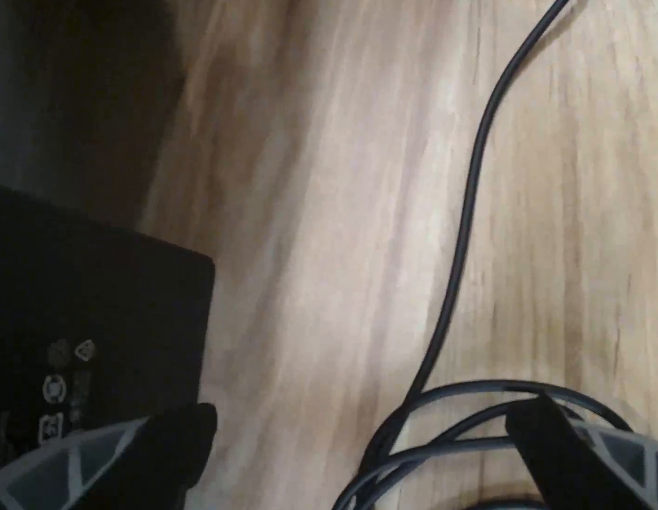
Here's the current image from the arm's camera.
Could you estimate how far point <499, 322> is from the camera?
roughly 13.0 cm
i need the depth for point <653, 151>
roughly 12.7 cm
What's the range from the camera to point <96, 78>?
roughly 17.8 cm
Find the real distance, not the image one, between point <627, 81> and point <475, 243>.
roughly 7.1 cm
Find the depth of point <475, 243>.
roughly 13.5 cm
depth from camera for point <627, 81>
roughly 13.1 cm
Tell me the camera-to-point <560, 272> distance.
roughly 12.8 cm
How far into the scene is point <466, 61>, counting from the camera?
roughly 14.4 cm
